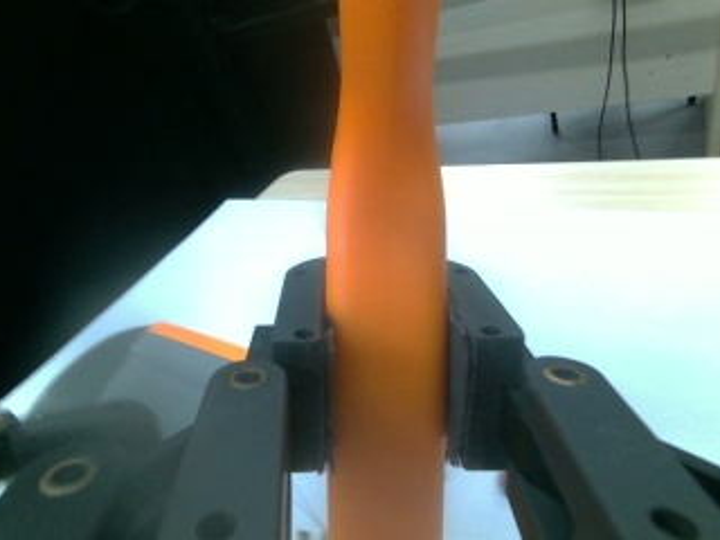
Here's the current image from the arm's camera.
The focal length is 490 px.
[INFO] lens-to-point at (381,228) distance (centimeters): 8
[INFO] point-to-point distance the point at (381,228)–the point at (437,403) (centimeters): 3
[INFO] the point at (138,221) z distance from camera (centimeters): 133
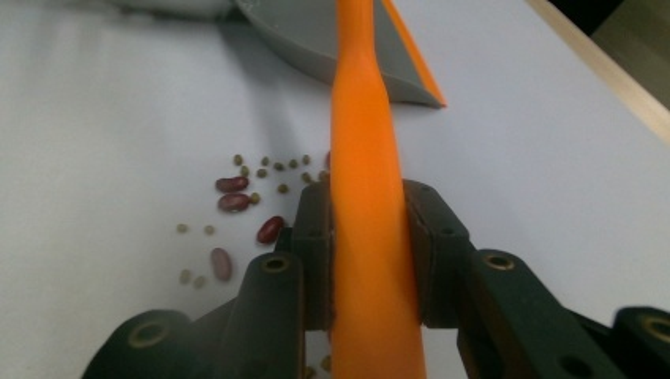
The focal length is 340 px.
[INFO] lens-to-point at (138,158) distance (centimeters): 17
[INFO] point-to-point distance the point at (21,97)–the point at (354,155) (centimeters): 20
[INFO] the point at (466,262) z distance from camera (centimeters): 7
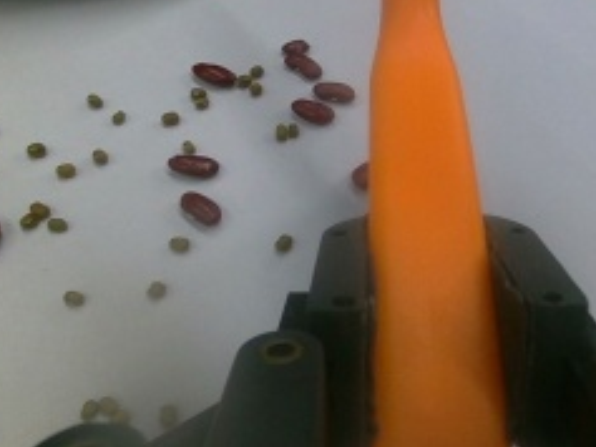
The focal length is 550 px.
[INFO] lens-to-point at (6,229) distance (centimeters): 17
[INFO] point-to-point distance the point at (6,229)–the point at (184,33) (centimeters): 10
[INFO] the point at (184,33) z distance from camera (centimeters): 23
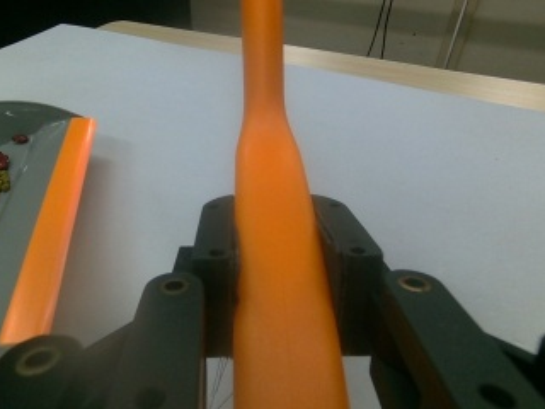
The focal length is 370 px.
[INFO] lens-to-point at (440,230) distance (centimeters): 21
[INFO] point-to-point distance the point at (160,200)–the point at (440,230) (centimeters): 17
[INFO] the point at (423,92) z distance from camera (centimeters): 33
